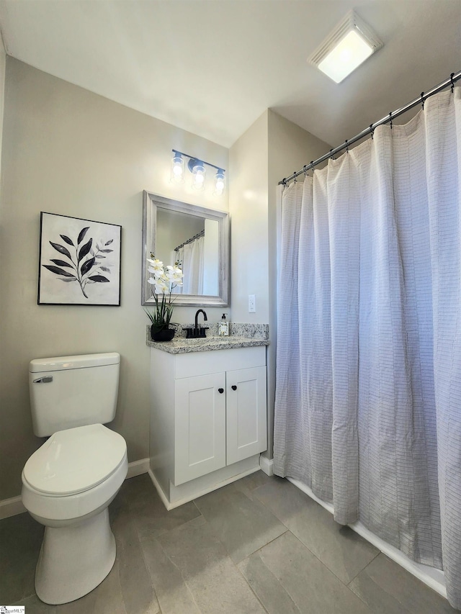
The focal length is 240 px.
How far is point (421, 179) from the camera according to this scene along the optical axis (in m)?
1.00

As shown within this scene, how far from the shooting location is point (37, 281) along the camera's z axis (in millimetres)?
1345

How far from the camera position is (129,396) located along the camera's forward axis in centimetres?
159

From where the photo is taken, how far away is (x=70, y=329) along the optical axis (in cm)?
142

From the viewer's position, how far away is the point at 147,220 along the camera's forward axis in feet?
5.43

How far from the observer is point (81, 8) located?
1.15 meters

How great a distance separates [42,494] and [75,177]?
1.64m

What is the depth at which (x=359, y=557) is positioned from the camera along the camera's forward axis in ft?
3.39

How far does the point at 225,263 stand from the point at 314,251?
2.59ft

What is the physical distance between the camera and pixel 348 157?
124 centimetres

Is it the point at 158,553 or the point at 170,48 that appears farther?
the point at 170,48

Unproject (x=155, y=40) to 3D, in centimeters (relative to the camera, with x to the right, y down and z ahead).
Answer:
(-40, -144, 127)

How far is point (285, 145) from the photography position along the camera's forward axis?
5.81 ft

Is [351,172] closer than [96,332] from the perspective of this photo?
Yes

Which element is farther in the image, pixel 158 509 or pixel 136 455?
pixel 136 455

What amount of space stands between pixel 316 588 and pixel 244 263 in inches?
68.0

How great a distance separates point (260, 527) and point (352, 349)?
1.00m

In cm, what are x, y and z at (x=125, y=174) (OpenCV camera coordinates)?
(-73, -92, 164)

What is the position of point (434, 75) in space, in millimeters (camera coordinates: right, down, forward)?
(1257, -1427, 1454)

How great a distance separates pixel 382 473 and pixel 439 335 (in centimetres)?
65

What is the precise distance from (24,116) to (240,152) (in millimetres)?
1411
